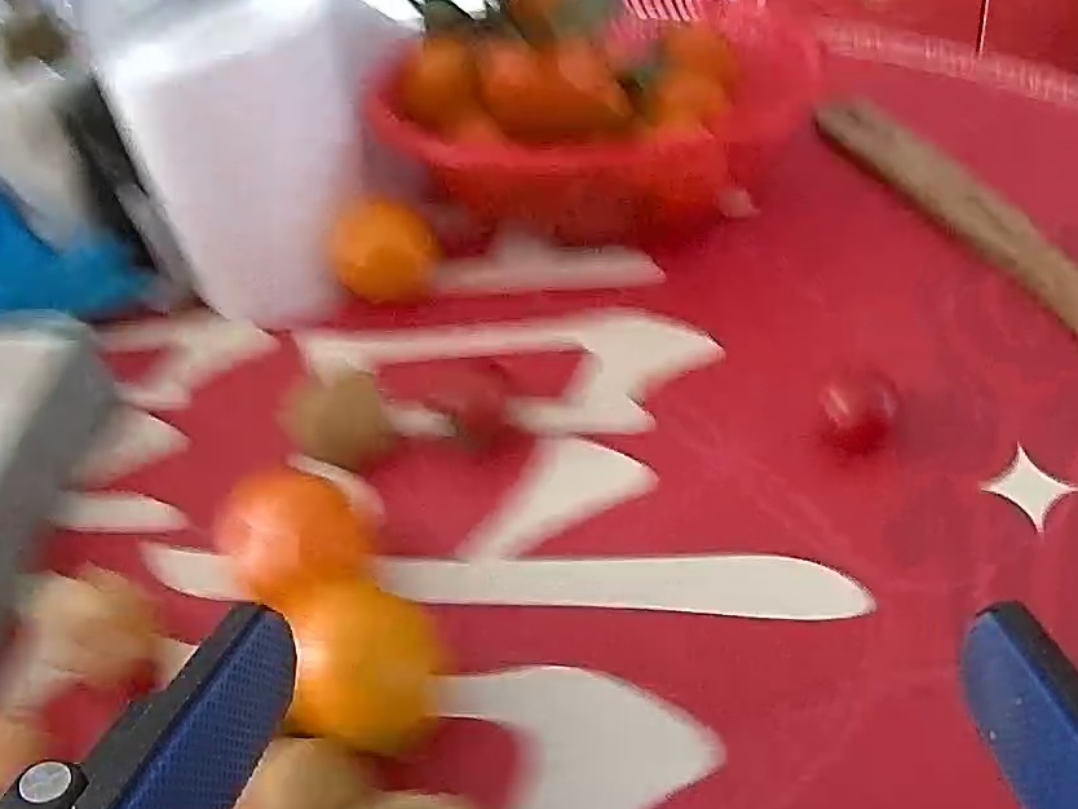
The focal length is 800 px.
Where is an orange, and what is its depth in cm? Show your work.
Position in the image: (383, 251)
Edges: (384, 200), (384, 303)
Span in pixels = 303 − 200 = 103 px
Real span ≈ 3.3 cm
Depth = focal length × real span / span in pixels = 800 × 3.3 / 103 = 25.6 cm
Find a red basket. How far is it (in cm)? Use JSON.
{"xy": [583, 191], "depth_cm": 24.1}
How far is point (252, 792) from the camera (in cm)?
12.5
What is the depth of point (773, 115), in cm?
23.1
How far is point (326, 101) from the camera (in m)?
0.23
